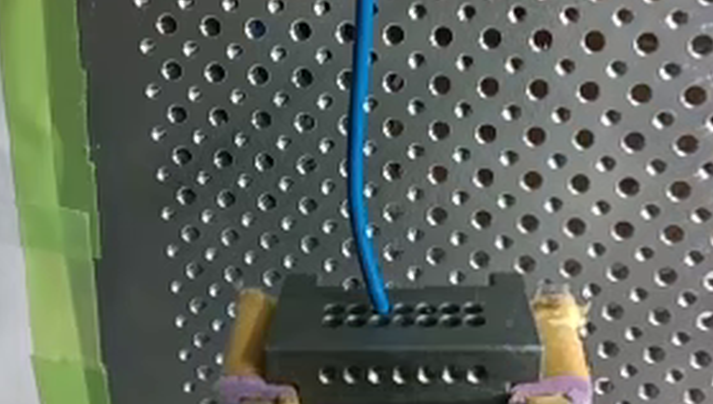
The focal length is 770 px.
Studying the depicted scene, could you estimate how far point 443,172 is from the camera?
33.5 cm

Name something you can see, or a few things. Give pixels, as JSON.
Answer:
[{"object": "black connector block", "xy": [394, 354]}, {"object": "blue cable", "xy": [361, 83]}]

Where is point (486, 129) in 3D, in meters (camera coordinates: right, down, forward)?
(0.055, -0.031, 0.324)

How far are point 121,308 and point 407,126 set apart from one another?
0.181m

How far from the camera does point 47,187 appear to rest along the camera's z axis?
0.382 m

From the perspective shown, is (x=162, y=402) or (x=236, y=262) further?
(x=162, y=402)

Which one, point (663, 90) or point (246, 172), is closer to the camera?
point (663, 90)

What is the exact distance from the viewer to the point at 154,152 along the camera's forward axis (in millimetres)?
360

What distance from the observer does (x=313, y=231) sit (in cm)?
35.6

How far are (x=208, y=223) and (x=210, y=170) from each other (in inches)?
1.08

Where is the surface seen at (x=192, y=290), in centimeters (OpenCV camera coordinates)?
(-8.1, 4.4, 38.5)

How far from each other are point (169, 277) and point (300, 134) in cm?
10.5

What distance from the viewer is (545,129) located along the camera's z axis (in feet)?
1.030

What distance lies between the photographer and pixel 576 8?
0.968 ft

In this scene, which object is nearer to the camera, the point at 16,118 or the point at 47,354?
the point at 16,118

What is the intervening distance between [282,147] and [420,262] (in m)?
0.081

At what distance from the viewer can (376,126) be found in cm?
33.0

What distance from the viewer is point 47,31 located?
1.148 feet
